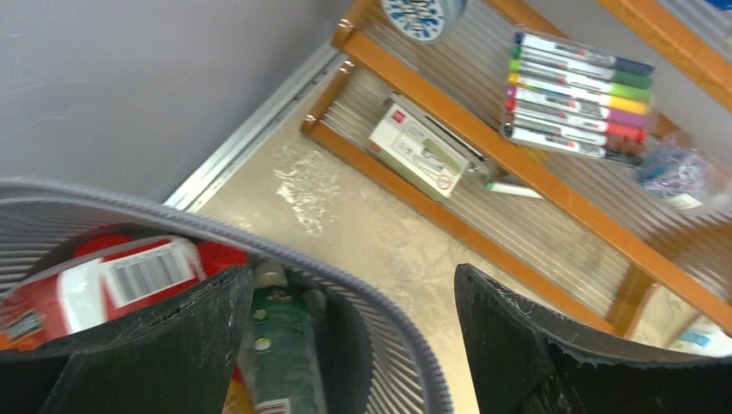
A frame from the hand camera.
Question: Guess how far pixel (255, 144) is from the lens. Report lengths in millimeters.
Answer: 442 millimeters

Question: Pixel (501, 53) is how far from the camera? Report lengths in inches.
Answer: 13.0 inches

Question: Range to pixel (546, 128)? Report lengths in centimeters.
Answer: 32.3 centimeters

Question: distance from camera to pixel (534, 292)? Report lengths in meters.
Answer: 0.493 meters

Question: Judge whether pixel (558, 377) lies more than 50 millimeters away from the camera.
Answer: Yes

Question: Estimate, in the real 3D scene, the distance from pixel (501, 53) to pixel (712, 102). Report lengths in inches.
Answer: 7.2 inches

